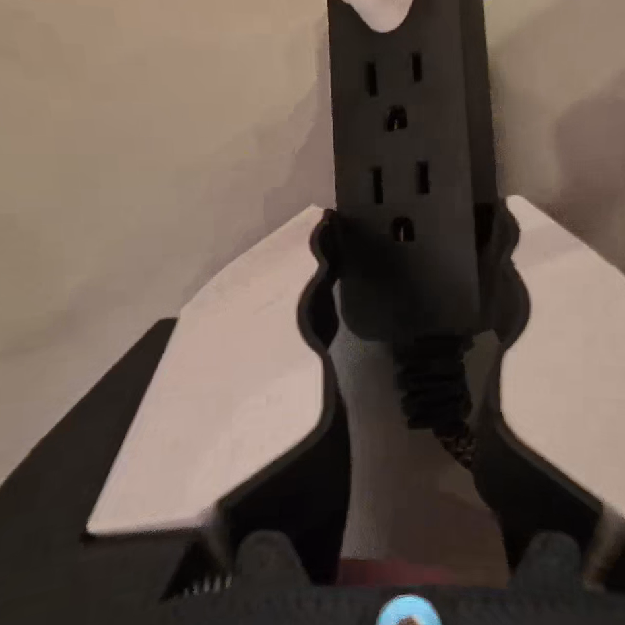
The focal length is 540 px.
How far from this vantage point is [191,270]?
0.17m

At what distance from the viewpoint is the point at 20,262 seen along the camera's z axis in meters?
0.18

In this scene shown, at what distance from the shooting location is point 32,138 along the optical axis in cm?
17.6

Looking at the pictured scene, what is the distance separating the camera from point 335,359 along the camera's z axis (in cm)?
16.5

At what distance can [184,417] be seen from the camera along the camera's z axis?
0.08 metres

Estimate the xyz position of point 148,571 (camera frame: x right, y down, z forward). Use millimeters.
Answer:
(-16, 26, 65)

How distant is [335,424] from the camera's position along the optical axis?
0.251 feet

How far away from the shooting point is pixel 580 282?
0.09 metres

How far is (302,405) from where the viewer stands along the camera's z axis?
0.08 metres

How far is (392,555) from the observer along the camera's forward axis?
162mm
